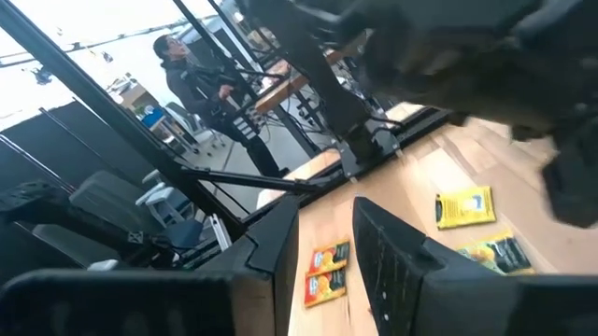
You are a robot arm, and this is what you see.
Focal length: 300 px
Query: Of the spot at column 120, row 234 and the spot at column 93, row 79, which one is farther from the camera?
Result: the spot at column 120, row 234
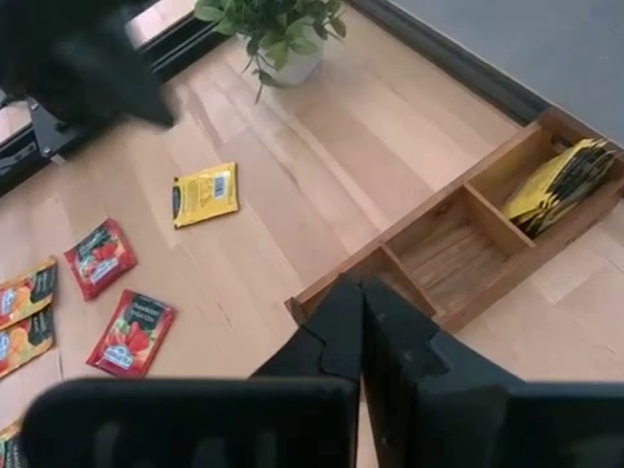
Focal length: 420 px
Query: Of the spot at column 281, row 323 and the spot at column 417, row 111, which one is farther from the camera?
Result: the spot at column 417, row 111
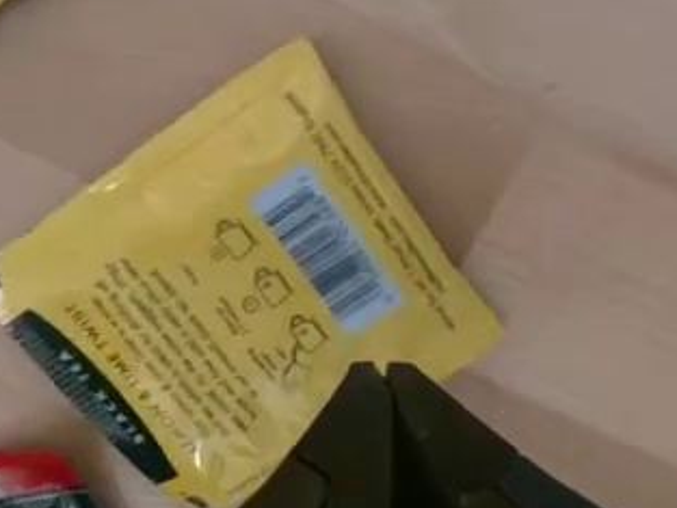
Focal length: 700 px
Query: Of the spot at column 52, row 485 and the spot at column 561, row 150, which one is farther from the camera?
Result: the spot at column 52, row 485
